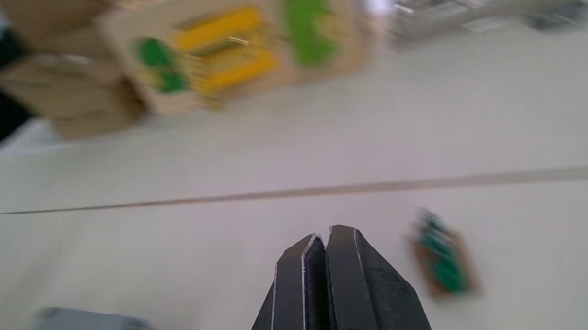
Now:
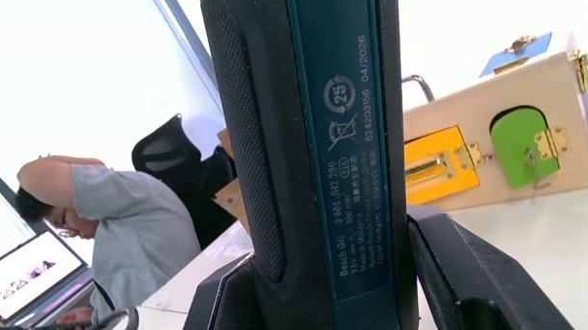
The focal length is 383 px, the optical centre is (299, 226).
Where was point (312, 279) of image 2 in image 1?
moved
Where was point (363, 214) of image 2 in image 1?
moved
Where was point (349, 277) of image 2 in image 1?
moved
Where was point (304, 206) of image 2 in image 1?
moved
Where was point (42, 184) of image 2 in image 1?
out of view
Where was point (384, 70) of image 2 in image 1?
moved
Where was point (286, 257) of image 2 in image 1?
moved
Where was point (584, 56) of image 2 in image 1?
out of view
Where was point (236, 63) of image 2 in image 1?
moved
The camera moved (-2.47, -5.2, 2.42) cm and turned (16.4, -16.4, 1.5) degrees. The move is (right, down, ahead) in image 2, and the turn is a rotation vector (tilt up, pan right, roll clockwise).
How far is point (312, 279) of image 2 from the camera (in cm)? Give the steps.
In image 1: it moved, so can't triangulate
Estimated depth ≈ 7.1 cm
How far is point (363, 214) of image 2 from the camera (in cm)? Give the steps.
In image 1: it moved, so can't triangulate
Estimated depth ≈ 6.8 cm
